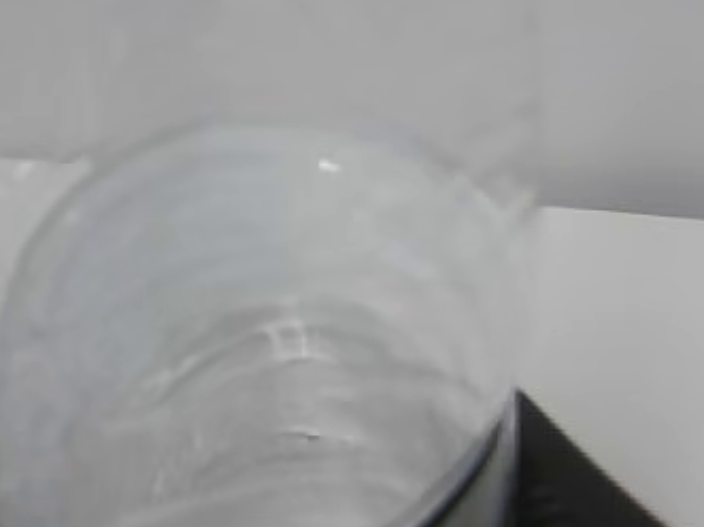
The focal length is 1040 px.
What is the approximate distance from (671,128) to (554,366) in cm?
11.2

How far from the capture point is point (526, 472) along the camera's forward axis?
9.7cm

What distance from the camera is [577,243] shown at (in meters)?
0.38

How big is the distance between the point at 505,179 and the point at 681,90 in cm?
7.1

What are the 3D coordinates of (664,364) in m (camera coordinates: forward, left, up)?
(0.323, -0.094, -0.030)

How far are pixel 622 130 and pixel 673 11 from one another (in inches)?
1.97

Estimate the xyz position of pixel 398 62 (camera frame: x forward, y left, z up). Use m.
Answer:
(0.401, -0.018, 0.077)

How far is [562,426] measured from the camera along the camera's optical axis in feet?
1.01

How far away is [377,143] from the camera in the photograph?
40.9 cm

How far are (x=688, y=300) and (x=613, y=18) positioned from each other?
0.10m

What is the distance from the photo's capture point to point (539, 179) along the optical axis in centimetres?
41.1

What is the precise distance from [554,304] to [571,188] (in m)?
0.08

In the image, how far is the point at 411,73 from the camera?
1.315ft

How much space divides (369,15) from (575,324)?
142 mm

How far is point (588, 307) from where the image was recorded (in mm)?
348

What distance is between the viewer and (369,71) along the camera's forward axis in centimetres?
40.6

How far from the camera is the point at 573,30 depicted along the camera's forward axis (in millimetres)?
372

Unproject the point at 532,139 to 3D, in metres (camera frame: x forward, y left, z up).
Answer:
(0.402, -0.069, 0.048)
